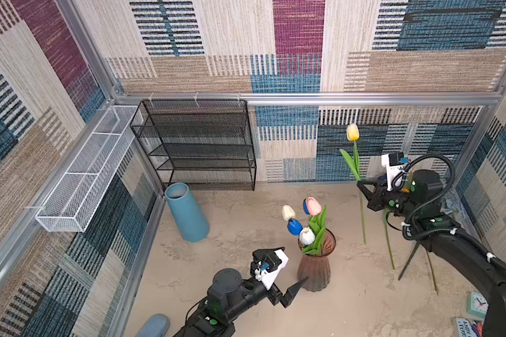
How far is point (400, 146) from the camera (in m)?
1.179
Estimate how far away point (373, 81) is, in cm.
96.0
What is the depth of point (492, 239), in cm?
105.5
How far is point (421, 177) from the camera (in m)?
0.674
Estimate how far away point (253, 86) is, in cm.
96.0
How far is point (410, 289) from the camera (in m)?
0.960
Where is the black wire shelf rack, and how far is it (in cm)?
(208, 144), 113.2 cm
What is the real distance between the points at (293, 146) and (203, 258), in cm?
52.2
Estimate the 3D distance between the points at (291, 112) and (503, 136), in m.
0.693
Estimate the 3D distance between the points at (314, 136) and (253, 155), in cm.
23.3
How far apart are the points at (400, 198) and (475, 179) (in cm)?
57.4
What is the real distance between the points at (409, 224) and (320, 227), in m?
0.219
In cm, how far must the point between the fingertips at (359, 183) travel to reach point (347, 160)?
8.0
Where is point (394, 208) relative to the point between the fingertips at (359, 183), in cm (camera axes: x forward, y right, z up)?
-9.9, 6.5, -7.2
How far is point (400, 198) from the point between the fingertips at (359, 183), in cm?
14.2
